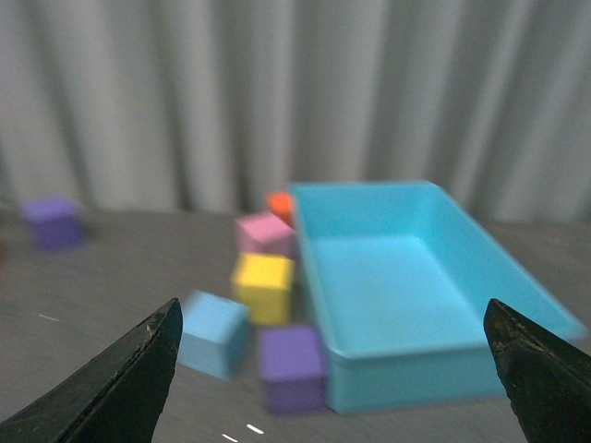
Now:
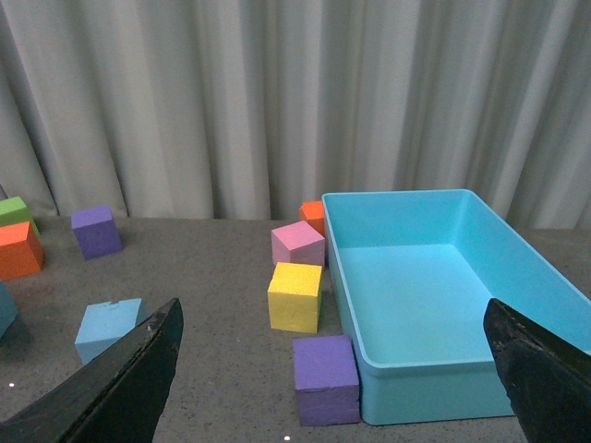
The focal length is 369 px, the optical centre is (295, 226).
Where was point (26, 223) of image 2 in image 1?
out of view
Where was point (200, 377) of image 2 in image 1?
hidden
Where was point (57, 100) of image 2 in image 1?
out of view
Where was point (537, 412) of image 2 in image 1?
on the gripper
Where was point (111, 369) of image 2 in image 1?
on the gripper
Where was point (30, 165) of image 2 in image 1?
out of view
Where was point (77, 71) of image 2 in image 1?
out of view
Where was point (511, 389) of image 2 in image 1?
on the gripper
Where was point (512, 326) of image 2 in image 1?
on the gripper
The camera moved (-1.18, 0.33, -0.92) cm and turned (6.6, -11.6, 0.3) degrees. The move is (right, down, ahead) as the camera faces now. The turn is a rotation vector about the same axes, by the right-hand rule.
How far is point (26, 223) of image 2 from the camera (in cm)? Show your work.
Match in image 1: out of view, so can't triangulate
Estimated depth: about 58.4 cm
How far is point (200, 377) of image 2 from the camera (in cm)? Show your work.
Match in image 1: hidden, so can't triangulate
Estimated depth: about 40.4 cm
